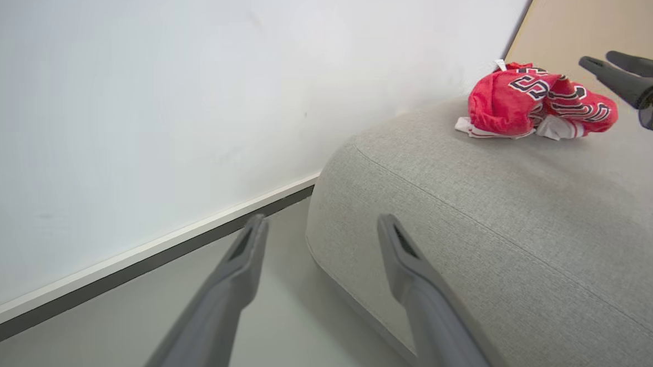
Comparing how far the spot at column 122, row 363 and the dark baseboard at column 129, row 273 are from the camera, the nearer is the spot at column 122, row 363.
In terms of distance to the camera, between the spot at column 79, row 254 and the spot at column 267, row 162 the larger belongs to the spot at column 267, row 162.
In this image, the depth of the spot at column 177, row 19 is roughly 37cm.
